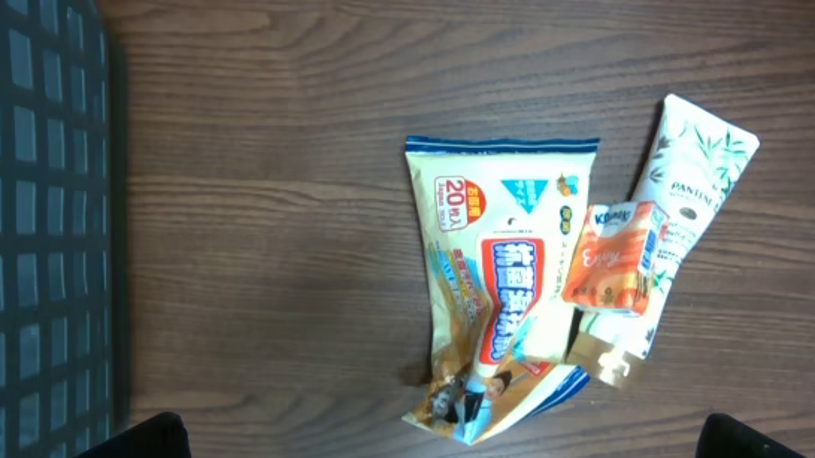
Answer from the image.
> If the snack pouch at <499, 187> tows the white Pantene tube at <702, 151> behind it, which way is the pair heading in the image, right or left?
Left.
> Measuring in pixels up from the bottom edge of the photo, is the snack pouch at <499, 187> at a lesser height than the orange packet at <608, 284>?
No.
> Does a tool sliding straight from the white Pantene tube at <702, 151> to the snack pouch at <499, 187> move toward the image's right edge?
No.
